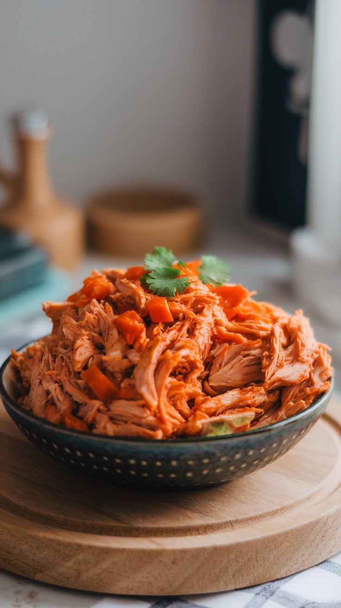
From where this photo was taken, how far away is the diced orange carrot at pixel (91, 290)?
Approx. 59.9 cm.
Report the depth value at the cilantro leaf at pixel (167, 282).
Approx. 58.6 cm.
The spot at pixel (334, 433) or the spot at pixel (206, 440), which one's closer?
The spot at pixel (206, 440).
